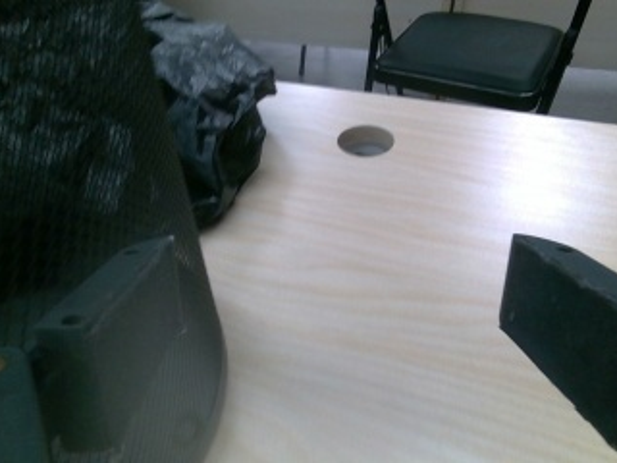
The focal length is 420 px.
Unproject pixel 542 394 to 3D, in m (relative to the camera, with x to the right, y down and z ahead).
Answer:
(0.116, 0.081, 0.207)

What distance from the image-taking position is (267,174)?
355 mm

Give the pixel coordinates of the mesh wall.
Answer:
(41, 193)

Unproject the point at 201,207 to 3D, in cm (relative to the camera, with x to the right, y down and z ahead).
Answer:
(-7.5, -1.7, 29.5)

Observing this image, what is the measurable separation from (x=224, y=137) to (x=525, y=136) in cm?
25.8

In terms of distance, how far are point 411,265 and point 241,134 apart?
6.19 inches

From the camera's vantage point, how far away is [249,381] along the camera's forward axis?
0.744 ft

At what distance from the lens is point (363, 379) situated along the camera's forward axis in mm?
221

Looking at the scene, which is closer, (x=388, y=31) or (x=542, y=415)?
(x=542, y=415)

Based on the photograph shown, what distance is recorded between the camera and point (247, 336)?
246mm

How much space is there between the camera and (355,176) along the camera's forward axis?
1.127ft

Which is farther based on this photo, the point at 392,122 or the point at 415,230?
the point at 392,122

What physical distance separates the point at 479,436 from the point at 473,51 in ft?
3.392

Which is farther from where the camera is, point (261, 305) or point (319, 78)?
point (319, 78)

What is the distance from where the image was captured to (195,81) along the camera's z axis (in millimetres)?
301

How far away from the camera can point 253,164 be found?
33.6cm

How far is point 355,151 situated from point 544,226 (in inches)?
6.49

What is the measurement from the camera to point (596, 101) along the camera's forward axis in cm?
150.8
